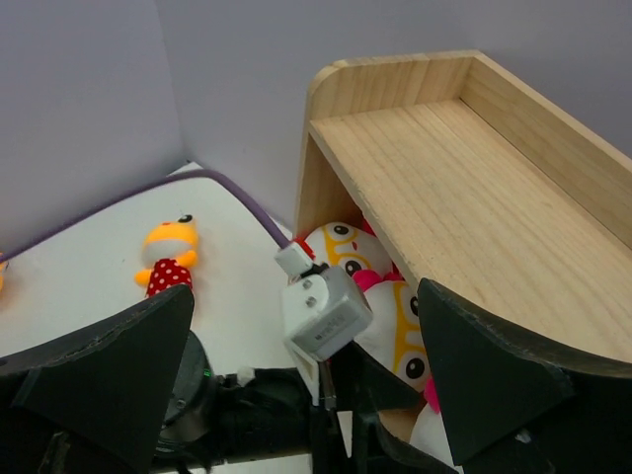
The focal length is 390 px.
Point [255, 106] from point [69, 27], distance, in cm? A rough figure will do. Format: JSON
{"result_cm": 32}
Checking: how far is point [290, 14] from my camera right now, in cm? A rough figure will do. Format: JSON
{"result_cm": 56}
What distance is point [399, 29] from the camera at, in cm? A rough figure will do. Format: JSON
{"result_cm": 47}
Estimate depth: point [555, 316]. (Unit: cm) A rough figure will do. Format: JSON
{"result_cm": 26}
